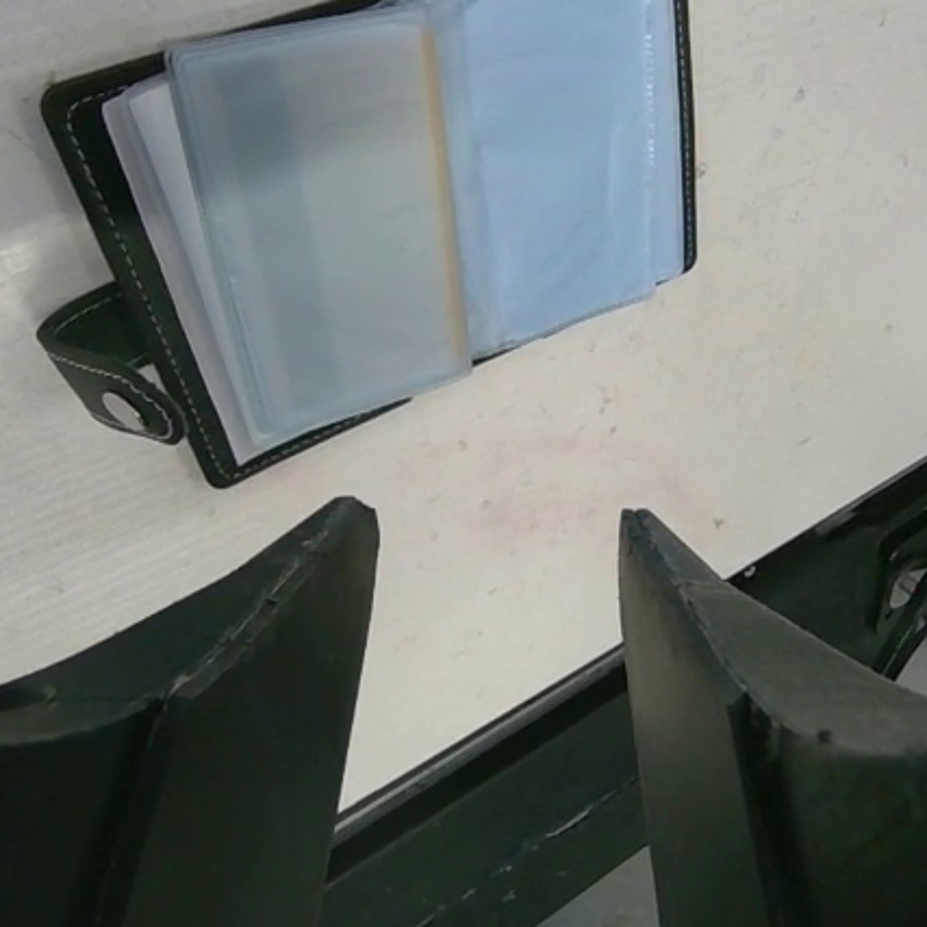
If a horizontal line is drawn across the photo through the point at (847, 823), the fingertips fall above it.
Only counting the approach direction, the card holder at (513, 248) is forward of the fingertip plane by 110 millimeters.
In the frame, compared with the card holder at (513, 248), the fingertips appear lower.
